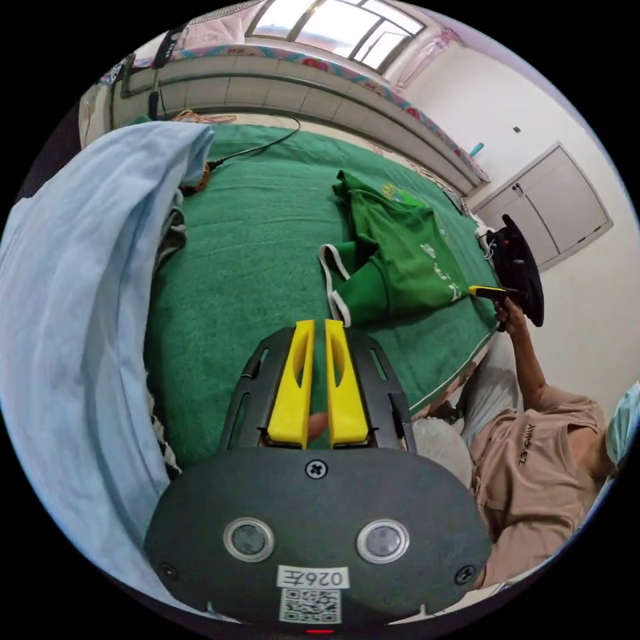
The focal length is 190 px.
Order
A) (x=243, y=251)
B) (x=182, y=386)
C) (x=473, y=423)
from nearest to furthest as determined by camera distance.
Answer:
1. (x=182, y=386)
2. (x=243, y=251)
3. (x=473, y=423)

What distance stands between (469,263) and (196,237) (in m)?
0.906

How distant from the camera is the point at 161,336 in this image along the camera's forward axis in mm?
183

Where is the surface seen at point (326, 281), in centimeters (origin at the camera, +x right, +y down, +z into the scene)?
(0.3, -7.1, 29.5)

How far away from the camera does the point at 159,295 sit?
19.4 cm

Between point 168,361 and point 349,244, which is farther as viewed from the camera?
point 349,244

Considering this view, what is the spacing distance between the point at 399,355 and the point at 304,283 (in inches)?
7.78

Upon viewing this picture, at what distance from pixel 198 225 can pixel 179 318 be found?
163 millimetres

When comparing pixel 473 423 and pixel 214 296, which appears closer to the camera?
pixel 214 296

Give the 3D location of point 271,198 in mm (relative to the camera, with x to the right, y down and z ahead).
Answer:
(-105, -249, 310)

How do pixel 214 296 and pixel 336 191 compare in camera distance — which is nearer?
pixel 214 296

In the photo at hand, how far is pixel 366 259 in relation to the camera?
0.326 metres

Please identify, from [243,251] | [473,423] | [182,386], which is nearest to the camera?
[182,386]

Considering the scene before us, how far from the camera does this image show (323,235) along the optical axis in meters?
0.326

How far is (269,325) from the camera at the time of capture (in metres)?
0.242

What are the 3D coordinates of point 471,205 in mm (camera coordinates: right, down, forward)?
(2347, -1914, 2054)

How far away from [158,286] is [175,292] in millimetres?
32

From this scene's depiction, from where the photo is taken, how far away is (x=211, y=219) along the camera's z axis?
0.254 m

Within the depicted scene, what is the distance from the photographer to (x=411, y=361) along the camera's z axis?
12.39 inches

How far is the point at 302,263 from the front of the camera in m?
0.290

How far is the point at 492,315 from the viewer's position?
1.864ft

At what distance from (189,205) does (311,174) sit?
307mm

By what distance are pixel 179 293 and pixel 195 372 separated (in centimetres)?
10.9
